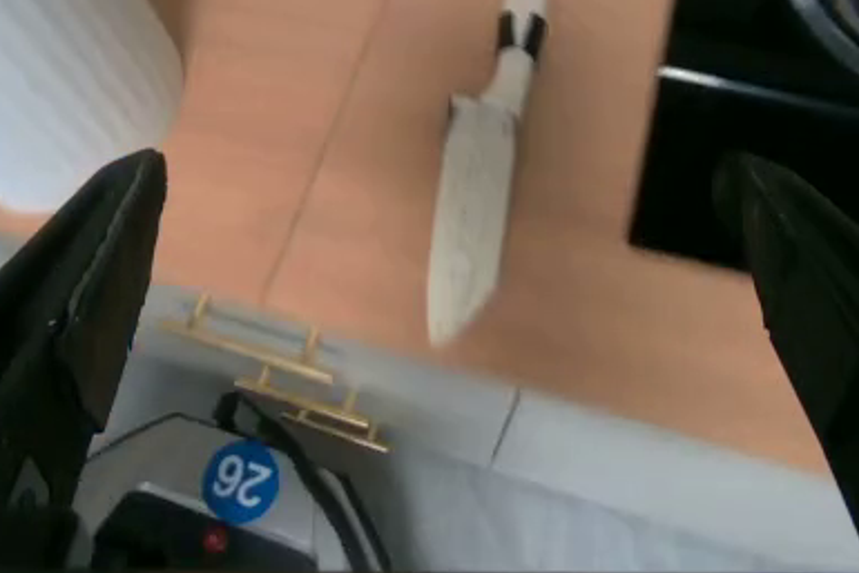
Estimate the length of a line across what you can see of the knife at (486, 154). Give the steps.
Physical span ≈ 4.6 cm
Edges: (445, 146), (517, 161)
Span in the image = √((517 − 445)² + (161 − 146)²) = 74 px
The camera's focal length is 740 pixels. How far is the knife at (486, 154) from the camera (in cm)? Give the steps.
Depth = focal length × physical span / span in the image = 740 × 4.6 / 74 = 46.0 cm
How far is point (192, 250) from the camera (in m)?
0.45
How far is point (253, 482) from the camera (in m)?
0.77
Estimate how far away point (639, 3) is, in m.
0.51
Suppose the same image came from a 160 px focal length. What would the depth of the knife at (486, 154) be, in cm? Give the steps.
Depth = focal length × physical span / span in the image = 160 × 4.6 / 74 = 9.9 cm
